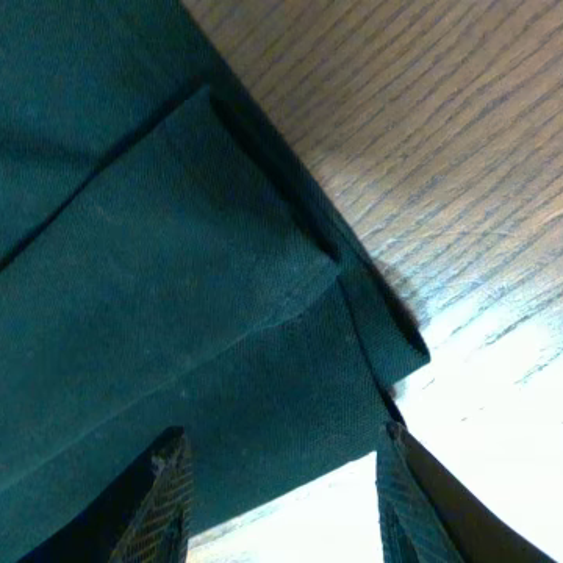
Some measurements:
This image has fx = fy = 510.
How far does the TCP still need to travel forward to reach the level of the garment seen at (82, 279) in centimeters?
about 8 centimeters
Is the garment seen at (82, 279) on the gripper's right or left side?
left
